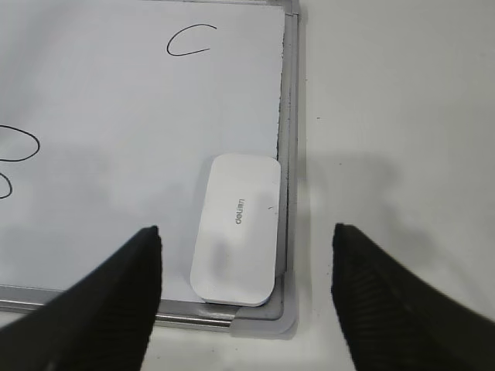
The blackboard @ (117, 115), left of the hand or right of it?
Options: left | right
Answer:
left
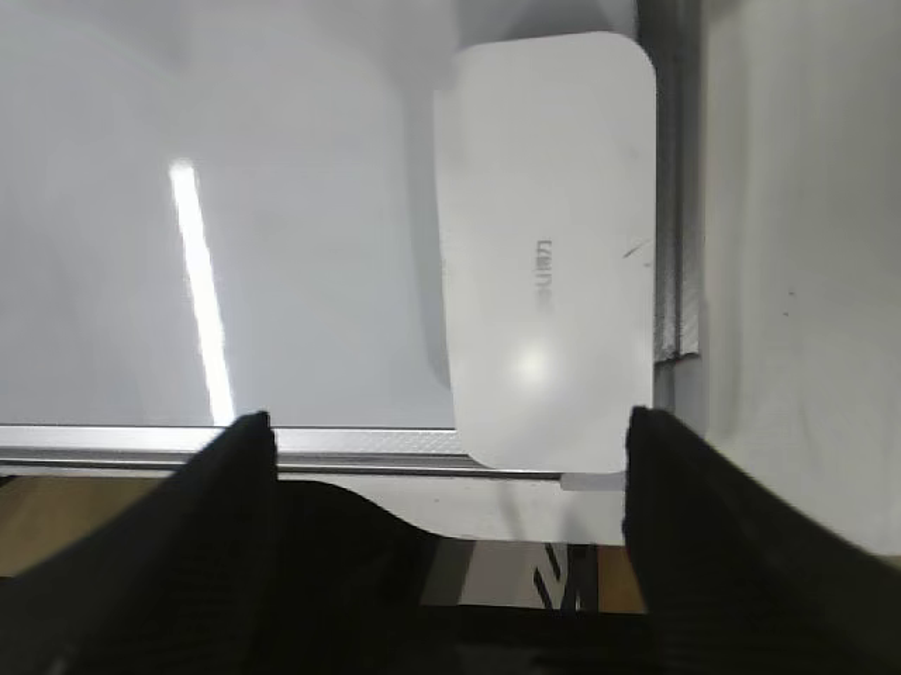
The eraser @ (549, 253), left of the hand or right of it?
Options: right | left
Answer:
right
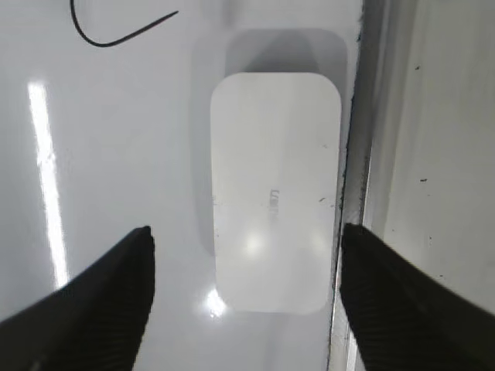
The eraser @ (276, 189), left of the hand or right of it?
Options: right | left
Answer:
right
